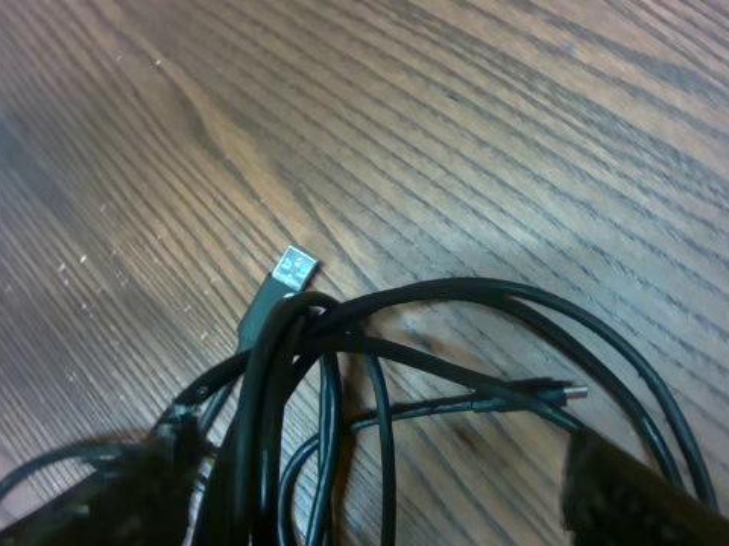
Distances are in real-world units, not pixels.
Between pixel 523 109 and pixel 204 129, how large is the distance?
0.12m

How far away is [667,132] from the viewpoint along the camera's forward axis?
6.21 inches

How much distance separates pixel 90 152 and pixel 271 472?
0.16 meters

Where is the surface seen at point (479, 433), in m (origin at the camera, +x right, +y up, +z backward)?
(0.039, -0.054, -0.163)

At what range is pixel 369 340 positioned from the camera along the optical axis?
0.17 metres

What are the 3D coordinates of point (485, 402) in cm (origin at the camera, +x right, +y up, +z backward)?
(4.0, -4.3, -16.3)

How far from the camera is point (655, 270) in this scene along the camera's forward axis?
0.15 metres

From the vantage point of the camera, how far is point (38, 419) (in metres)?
0.21

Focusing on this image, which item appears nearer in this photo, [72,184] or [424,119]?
[424,119]

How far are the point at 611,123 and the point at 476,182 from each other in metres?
0.05

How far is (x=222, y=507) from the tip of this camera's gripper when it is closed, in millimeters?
64

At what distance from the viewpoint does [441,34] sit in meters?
0.18

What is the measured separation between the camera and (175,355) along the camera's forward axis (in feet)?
0.63

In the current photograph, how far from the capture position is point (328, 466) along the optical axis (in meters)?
0.17

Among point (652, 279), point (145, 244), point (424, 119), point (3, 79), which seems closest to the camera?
point (652, 279)

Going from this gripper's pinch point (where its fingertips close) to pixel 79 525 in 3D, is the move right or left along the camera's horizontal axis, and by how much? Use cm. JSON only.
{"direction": "left", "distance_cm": 3.9}

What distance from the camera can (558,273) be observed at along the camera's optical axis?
0.16 m

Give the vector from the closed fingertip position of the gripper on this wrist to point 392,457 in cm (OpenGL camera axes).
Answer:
(0.5, -2.8, -7.2)

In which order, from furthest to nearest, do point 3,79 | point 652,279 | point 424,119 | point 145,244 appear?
point 3,79 > point 145,244 > point 424,119 > point 652,279

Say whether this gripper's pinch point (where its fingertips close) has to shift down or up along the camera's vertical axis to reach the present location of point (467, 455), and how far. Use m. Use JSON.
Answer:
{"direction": "down", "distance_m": 0.027}

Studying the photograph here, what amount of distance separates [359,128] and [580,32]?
0.279 feet

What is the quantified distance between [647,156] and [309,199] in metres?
0.12

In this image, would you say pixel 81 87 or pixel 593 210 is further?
pixel 81 87

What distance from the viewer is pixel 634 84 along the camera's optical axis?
16.2 cm

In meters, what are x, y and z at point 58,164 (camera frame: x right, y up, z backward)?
(-0.131, 0.047, -0.216)

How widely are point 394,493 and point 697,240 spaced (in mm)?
130

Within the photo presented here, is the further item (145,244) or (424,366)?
(145,244)
